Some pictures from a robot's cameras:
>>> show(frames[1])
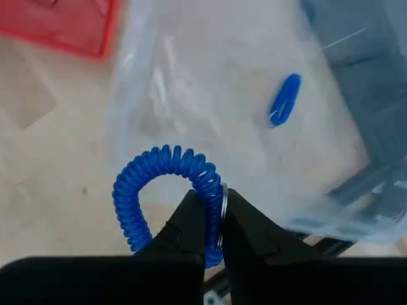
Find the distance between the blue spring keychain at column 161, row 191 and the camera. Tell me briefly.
It's roughly 33.6 centimeters from the lens.

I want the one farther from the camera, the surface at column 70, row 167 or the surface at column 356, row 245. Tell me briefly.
My answer is the surface at column 356, row 245.

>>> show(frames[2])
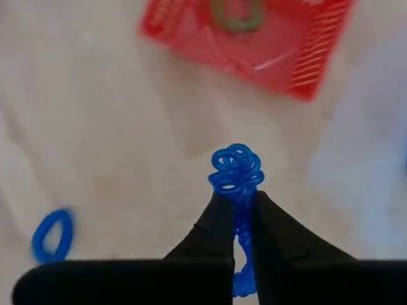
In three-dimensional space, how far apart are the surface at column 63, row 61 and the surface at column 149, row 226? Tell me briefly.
About 18.8 centimeters, straight-line.

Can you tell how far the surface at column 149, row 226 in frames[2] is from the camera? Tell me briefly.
I'd say 29.2 centimeters.

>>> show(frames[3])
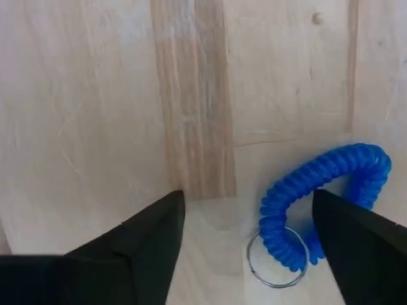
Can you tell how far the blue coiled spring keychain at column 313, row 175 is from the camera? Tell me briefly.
It's 9.5 centimeters away.

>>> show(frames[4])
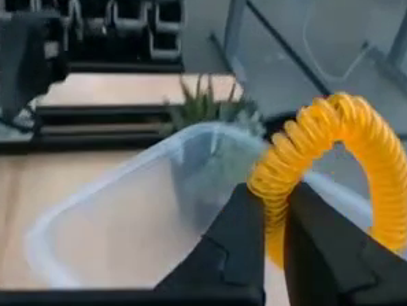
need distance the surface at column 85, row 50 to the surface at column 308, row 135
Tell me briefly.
Approximately 205.6 centimeters.

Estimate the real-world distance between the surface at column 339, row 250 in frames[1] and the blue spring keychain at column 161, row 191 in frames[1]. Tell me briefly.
The distance is about 26.7 centimeters.

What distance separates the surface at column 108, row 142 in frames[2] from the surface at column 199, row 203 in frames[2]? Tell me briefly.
I get 11.3 centimeters.

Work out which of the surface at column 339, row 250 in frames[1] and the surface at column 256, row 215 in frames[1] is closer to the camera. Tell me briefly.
The surface at column 256, row 215 in frames[1].

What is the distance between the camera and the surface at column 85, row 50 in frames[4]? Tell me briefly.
It's about 202.3 centimeters away.

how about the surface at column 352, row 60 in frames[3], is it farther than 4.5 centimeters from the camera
Yes.

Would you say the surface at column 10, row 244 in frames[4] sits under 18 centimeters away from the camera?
No.

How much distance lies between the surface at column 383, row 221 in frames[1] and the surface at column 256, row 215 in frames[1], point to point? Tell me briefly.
Estimated: 21.9 centimeters.

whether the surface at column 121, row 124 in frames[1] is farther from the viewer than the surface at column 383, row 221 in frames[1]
Yes.

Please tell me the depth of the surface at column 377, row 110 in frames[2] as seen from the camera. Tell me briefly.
The camera is 28.1 centimeters from the surface at column 377, row 110 in frames[2].

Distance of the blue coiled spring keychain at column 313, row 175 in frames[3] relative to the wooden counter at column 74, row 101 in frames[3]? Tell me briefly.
Approximately 8.6 centimeters.

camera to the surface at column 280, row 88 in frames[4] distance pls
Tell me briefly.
Approximately 242.3 centimeters.

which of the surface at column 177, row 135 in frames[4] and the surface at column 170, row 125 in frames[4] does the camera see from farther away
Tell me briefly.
The surface at column 170, row 125 in frames[4] is deeper.

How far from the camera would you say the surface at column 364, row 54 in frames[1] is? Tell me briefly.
Close to 37.3 centimeters.

